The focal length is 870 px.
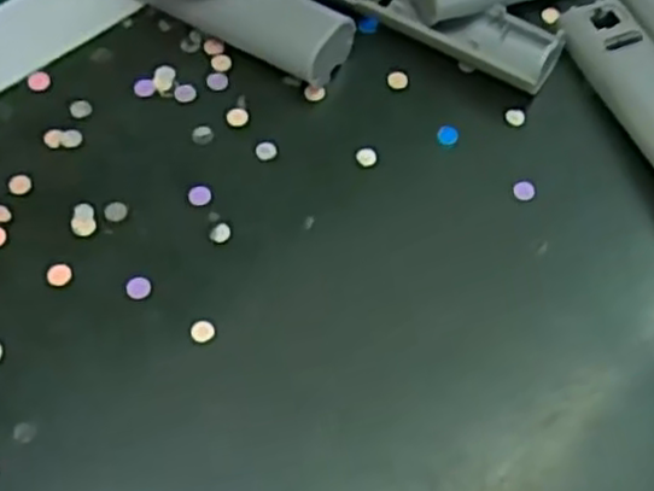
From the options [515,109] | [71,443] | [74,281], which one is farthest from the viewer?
[515,109]

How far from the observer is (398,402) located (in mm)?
299

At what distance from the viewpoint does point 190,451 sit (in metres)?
0.293

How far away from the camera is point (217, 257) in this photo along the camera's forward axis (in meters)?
0.328

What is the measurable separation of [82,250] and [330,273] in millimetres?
90

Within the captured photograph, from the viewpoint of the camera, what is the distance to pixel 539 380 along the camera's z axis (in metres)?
0.300

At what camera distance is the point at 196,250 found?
32.9 cm

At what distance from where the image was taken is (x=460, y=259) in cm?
32.7

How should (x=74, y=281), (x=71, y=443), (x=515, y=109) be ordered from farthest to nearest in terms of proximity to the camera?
(x=515, y=109)
(x=74, y=281)
(x=71, y=443)

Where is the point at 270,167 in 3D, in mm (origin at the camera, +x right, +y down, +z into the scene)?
(-21, -30, 347)

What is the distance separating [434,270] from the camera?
0.325m

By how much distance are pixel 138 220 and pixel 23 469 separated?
0.099m

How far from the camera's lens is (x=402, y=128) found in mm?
357

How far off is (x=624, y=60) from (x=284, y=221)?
154 millimetres

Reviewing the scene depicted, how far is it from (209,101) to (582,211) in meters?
0.154

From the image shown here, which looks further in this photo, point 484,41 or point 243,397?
point 484,41

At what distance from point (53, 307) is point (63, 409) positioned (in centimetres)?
3.9

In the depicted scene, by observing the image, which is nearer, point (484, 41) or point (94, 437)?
point (94, 437)

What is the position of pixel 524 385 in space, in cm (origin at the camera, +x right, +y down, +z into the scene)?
(6.9, 4.9, 29.9)

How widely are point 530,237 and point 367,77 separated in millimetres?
97

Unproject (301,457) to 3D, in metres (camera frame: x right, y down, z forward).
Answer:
(-0.009, 0.071, 0.290)

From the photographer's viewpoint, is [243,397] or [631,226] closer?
[243,397]

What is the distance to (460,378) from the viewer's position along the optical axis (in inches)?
11.89
